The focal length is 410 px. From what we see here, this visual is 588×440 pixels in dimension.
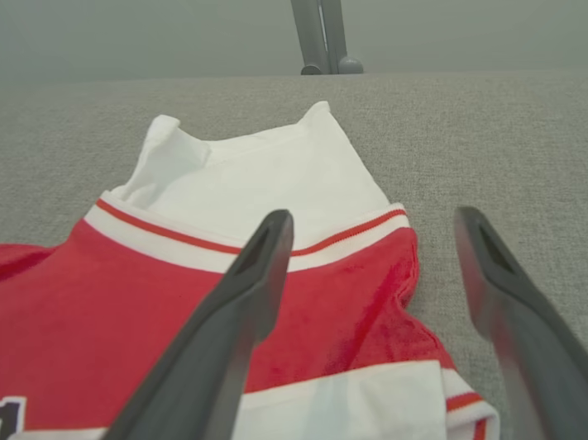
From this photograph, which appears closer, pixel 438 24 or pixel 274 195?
pixel 274 195

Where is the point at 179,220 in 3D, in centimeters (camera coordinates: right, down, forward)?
(-5.5, 0.0, 20.9)

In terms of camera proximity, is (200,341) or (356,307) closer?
(200,341)

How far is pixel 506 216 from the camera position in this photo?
0.588 ft

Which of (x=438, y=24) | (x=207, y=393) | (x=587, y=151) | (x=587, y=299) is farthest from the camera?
(x=438, y=24)

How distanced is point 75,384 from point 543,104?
0.926ft

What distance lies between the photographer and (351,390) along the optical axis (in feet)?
0.430

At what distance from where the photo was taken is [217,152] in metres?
0.245

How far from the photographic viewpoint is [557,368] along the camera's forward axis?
0.061 meters

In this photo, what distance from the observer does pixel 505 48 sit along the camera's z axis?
49.9 cm

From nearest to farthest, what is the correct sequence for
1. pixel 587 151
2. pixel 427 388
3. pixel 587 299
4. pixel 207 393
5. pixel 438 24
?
pixel 207 393 < pixel 427 388 < pixel 587 299 < pixel 587 151 < pixel 438 24

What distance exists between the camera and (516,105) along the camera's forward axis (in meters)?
0.240

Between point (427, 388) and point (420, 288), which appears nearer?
point (427, 388)

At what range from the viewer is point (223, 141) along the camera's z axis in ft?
0.826

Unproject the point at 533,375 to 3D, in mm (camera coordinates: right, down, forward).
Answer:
(39, 26, 63)

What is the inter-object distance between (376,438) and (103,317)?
11.6cm

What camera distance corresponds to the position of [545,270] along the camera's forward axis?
0.157m

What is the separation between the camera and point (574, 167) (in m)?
0.193

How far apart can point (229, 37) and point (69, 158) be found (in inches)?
15.77

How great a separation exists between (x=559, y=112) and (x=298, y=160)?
0.166m

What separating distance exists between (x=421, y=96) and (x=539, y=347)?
0.232 m

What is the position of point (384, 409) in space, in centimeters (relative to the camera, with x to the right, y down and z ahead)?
(2.7, 5.7, 12.3)

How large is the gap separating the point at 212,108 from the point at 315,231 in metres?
0.161
